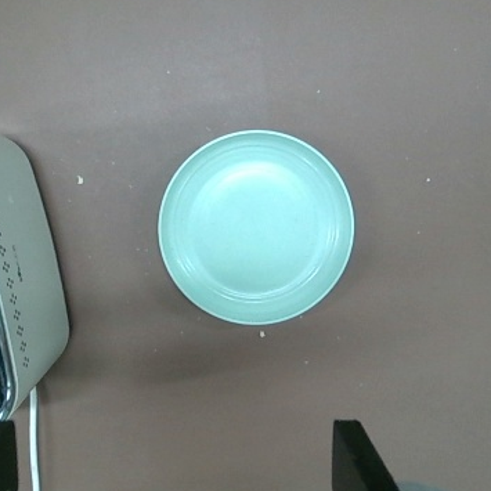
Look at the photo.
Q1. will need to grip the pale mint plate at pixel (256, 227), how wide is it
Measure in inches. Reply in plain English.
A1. The real-world width of the pale mint plate at pixel (256, 227) is close to 7.8 inches.

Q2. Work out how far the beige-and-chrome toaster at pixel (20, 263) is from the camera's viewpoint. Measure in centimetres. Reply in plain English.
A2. The camera sees the beige-and-chrome toaster at pixel (20, 263) at a depth of 45.1 centimetres.

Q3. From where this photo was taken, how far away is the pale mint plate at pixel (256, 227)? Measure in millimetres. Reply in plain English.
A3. In this image, the depth of the pale mint plate at pixel (256, 227) is roughly 560 millimetres.

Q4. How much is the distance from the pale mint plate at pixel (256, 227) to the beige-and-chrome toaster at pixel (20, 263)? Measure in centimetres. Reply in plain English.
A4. The direct distance between the pale mint plate at pixel (256, 227) and the beige-and-chrome toaster at pixel (20, 263) works out to 23.7 centimetres.

